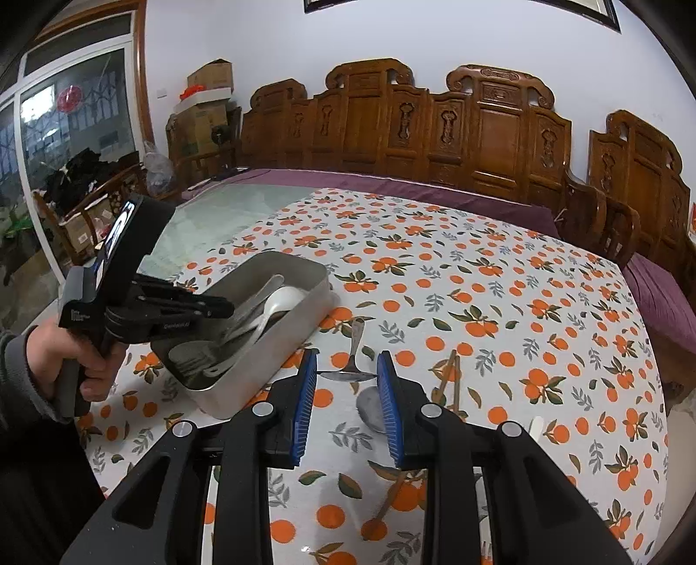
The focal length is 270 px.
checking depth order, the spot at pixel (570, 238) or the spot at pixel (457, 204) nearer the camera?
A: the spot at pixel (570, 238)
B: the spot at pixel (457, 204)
A
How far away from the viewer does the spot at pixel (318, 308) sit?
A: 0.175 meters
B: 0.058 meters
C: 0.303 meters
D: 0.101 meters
C
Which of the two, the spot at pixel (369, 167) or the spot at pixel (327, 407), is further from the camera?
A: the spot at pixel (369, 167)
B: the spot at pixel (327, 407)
A
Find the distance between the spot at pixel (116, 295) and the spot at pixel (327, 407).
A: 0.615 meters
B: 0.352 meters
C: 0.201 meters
C
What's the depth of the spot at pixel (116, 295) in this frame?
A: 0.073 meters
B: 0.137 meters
B
